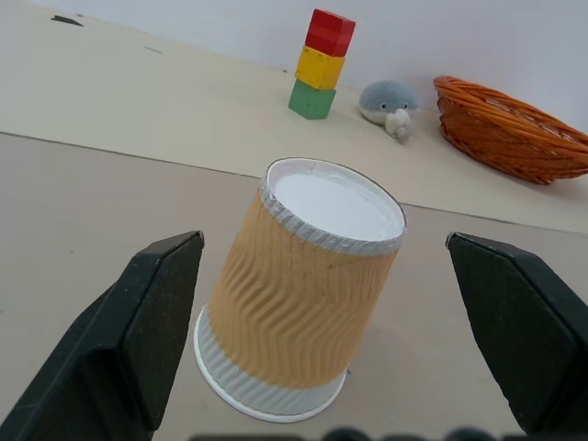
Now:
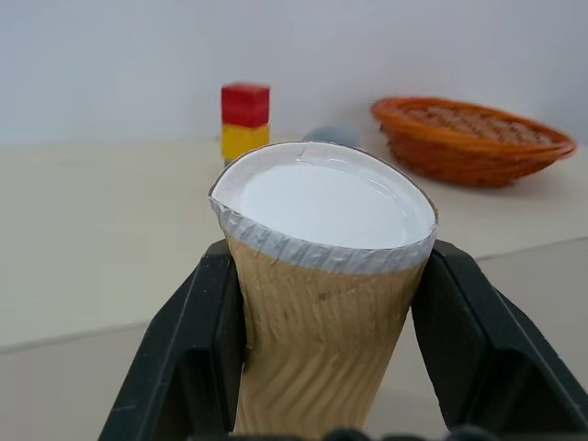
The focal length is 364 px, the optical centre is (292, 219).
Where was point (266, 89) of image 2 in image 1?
[353, 23]
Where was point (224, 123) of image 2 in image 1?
[306, 44]
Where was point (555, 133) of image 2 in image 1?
out of view
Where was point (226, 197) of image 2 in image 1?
moved
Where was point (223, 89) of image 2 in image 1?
[316, 10]
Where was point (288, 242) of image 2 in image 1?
moved
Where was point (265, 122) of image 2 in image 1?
[343, 55]
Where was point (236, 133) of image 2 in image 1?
[315, 55]
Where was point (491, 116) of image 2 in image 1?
[543, 122]
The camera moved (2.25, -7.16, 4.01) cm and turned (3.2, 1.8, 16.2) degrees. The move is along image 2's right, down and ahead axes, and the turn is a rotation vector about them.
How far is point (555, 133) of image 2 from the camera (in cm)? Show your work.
In image 1: out of view, so can't triangulate
Depth by eye: about 52.3 cm
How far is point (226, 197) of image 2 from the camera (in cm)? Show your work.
In image 1: it moved, so can't triangulate
Depth by eye: about 7.9 cm
